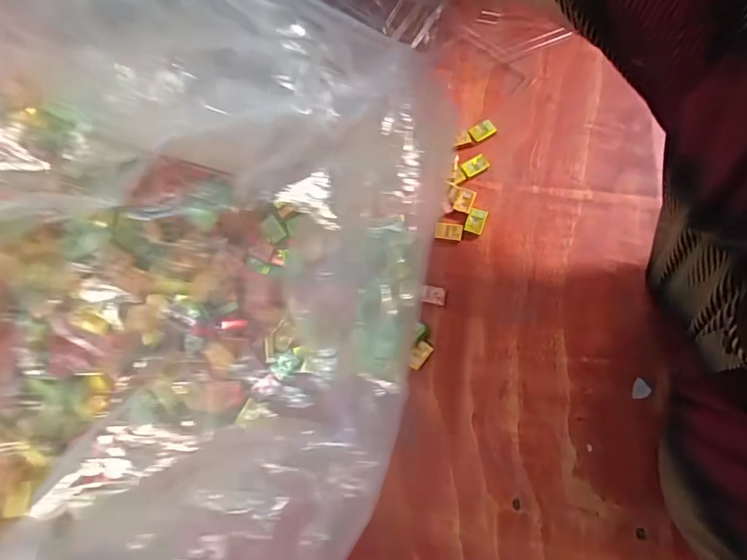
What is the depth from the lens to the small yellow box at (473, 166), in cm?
44.7
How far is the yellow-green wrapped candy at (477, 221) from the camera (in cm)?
43.2
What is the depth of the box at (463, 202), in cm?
43.5
